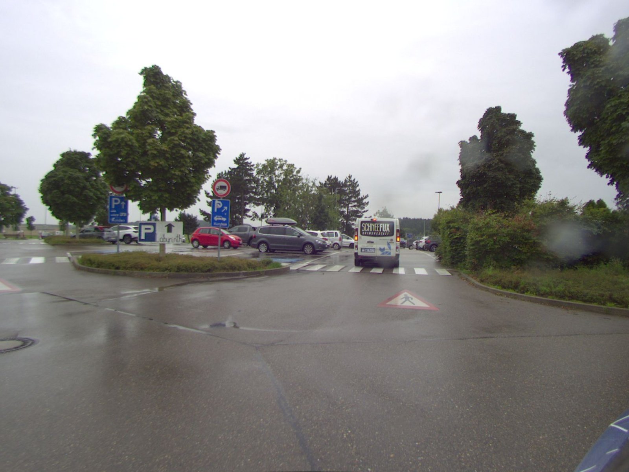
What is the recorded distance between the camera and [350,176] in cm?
7042

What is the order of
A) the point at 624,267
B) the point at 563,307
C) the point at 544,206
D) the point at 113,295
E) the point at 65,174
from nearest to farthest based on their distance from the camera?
the point at 563,307
the point at 113,295
the point at 624,267
the point at 544,206
the point at 65,174

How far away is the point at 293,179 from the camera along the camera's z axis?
71.1 metres

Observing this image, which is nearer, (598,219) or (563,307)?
(563,307)

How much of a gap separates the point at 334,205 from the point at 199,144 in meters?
48.3

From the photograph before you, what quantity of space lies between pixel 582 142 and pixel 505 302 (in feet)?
16.8

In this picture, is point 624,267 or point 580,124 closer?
point 580,124

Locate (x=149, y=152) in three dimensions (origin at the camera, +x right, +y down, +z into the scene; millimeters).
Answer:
(-4895, -2392, 11504)

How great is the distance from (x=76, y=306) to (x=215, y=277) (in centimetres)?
460

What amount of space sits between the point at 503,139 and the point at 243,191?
51977mm

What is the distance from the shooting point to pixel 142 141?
40.1 feet

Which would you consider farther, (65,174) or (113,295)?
(65,174)

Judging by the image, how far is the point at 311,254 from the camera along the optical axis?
909 inches

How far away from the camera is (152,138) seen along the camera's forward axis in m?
11.6

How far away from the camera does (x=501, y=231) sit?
39.3ft

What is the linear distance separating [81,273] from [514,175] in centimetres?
1774

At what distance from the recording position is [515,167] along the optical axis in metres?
17.6

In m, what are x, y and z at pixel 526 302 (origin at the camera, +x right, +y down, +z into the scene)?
(4.33, 1.30, 8.05)

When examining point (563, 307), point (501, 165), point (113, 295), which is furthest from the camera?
point (501, 165)

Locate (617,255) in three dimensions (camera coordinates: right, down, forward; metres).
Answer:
(10.29, 0.65, 13.40)

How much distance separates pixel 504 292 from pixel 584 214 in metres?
5.98

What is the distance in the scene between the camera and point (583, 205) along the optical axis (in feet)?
43.8

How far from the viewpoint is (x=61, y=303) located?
7390 millimetres
